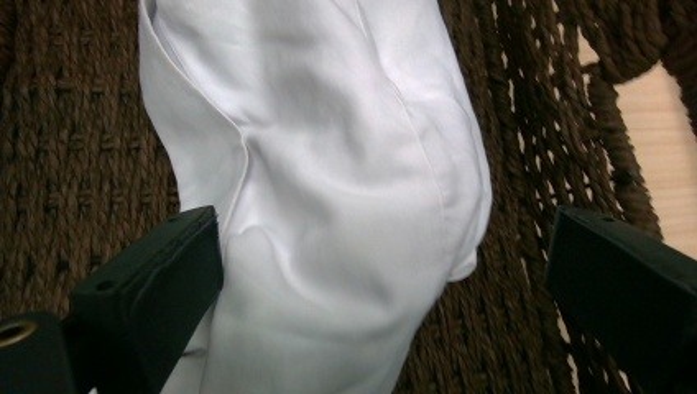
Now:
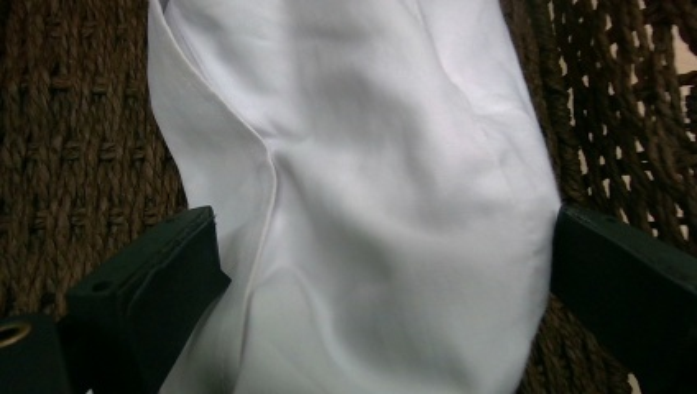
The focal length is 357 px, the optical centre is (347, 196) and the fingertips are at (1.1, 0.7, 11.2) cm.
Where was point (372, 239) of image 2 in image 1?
[319, 197]
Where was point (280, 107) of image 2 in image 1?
[251, 99]
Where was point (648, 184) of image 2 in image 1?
[564, 157]
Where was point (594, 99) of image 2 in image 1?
[526, 88]
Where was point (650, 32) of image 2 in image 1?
[561, 30]
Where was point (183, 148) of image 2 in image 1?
[172, 138]
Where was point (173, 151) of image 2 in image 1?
[164, 141]
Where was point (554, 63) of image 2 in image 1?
[497, 57]
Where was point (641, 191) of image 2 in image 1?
[560, 163]
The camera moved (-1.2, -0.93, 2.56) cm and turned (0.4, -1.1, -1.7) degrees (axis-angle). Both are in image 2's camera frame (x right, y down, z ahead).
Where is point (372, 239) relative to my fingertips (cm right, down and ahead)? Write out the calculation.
Match in image 1: (319, 197)
Lens distortion: small
Corrected for the turn = (319, 197) rotated by (-0.4, 1.1, 1.7) degrees = (326, 199)
Disparity in x = 326 - 372 = -46 px
Pixels from centre = 326 - 347 = -21 px
Depth = (focal length * move right - pixels from centre * move ahead) / disparity = (357 * (-1.2) - (-21) * 2.56) / (-46) = (-428.4 - (-53.76)) / (-46) = -374.64 / (-46) = 8.1 cm
Right of the camera = (x - centre x) * depth / focal length = (372 - 347) * 8.1 / 357 = 0.6 cm
Down from the camera = (y - centre y) * depth / focal length = (239 - 196) * 8.1 / 357 = 1.0 cm
From the fingertips = (right, down, depth) - fingertips = (0.6, 1.0, 8.1) - (1.1, 0.7, 11.2) = (-0.5, 0.3, -3.1) cm
Between the fingers? maybe
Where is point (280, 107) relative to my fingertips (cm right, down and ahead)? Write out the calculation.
Match in image 1: (251, 99)
Lens distortion: small
Corrected for the turn = (251, 99) rotated by (-0.4, 1.1, 1.7) degrees = (261, 99)
Disparity in x = 261 - 280 = -19 px
Pixels from centre = 261 - 347 = -86 px
Depth = (focal length * move right - pixels from centre * move ahead) / disparity = (357 * (-1.2) - (-86) * 2.56) / (-19) = (-428.4 - (-220.16)) / (-19) = -208.24 / (-19) = 11.0 cm
Right of the camera = (x - centre x) * depth / focal length = (280 - 347) * 11.0 / 357 = -2.1 cm
Down from the camera = (y - centre y) * depth / focal length = (107 - 196) * 11.0 / 357 = -2.7 cm
From the fingertips = (right, down, depth) - fingertips = (-2.1, -2.7, 11.0) - (1.1, 0.7, 11.2) = (-3.2, -3.4, -0.2) cm
Between the fingers? no
